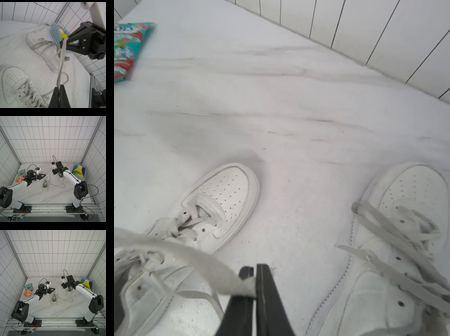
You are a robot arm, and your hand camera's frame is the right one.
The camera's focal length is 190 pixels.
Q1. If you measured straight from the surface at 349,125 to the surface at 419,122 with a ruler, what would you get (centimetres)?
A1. 10.7

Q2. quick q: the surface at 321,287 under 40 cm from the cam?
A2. Yep

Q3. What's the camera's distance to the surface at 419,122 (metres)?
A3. 0.340

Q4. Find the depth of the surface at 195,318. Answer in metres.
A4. 0.245

